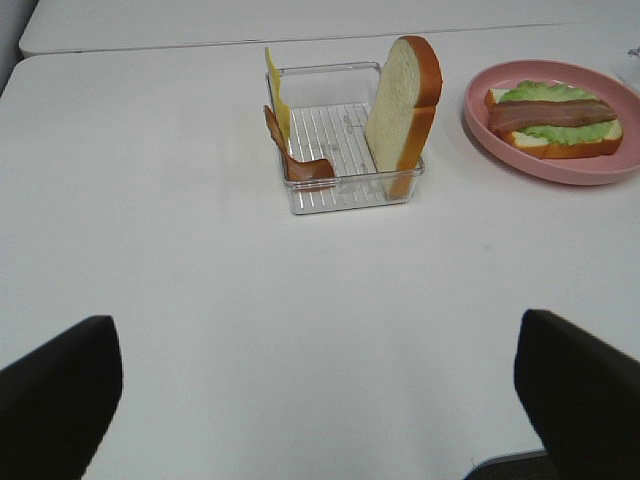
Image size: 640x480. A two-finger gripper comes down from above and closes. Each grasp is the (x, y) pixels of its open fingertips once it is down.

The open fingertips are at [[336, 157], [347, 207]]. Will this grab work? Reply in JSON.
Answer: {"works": true}

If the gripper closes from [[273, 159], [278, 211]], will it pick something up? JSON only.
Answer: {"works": false, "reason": "finger_hits_object"}

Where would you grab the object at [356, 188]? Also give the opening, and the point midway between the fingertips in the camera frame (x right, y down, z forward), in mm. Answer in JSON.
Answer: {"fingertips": [[334, 152], [360, 212]], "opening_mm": 89, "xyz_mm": [29, -38, 493]}

